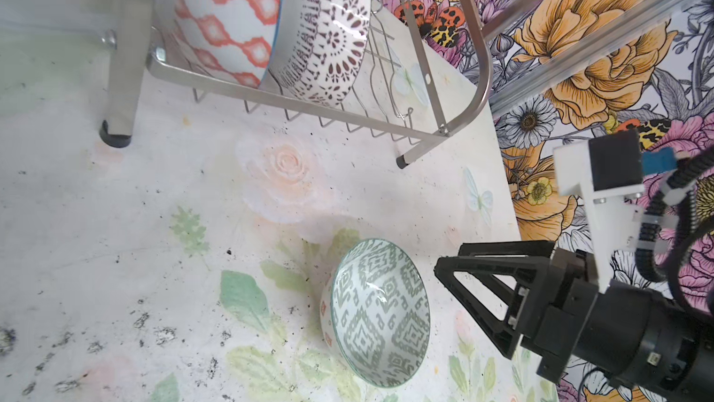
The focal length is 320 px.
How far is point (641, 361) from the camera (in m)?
0.192
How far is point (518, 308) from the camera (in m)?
0.218
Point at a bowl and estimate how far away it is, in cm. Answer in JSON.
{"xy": [224, 6], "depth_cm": 15.9}
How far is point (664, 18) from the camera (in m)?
0.612
